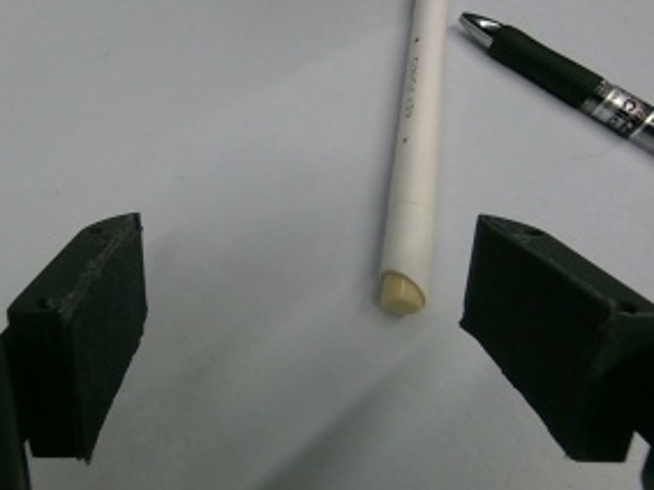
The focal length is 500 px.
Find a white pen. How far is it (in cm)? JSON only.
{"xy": [407, 241], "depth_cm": 13.7}
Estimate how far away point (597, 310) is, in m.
0.066
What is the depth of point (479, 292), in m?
0.090
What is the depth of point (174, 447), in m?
0.117
